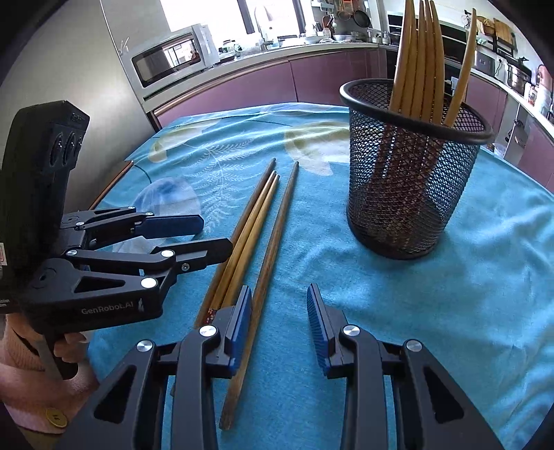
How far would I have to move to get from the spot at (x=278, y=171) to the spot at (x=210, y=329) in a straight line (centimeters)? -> around 17.2 centimeters
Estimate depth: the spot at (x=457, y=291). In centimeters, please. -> around 10.2 centimeters
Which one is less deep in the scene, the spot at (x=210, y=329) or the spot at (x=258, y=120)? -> the spot at (x=210, y=329)
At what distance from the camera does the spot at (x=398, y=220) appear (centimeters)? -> around 10.9 centimeters
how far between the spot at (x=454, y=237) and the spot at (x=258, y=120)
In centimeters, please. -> around 30.4 centimeters
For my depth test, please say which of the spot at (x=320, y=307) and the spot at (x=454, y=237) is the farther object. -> the spot at (x=454, y=237)
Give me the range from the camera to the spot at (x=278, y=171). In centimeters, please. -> around 21.1 centimeters
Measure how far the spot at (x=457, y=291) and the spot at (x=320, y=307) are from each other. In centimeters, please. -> around 10.1 centimeters
